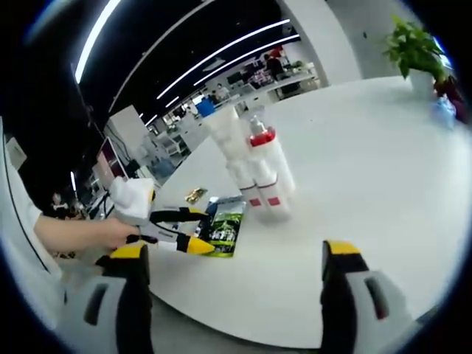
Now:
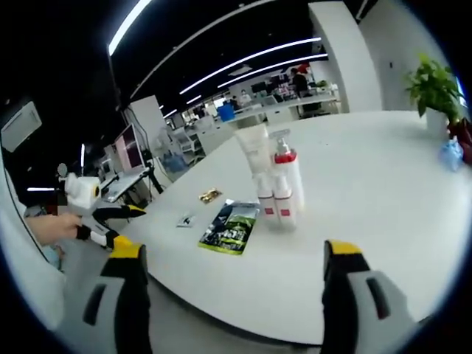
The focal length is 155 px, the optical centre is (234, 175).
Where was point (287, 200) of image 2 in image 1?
[273, 186]
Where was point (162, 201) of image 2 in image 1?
hidden
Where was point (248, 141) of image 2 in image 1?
[217, 128]
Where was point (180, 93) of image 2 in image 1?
[157, 98]
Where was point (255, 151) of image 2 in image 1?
[227, 137]
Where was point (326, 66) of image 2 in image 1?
[299, 46]
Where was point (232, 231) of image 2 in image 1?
[220, 232]
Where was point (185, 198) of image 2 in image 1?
[172, 203]
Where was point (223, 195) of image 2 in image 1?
[208, 193]
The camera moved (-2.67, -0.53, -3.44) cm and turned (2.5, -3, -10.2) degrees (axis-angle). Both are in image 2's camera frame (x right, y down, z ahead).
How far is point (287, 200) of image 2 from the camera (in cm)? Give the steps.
Match in image 1: (273, 186)
Lens distortion: small
Corrected for the turn = (273, 186) rotated by (-2.5, 3, 10.2) degrees = (279, 201)
Disparity in x = 279 - 287 = -8 px, too small to triangulate
Depth by eye ≈ 22.7 cm
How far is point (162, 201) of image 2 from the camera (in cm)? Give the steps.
Match in image 1: hidden, so can't triangulate
Depth by eye ≈ 60.3 cm
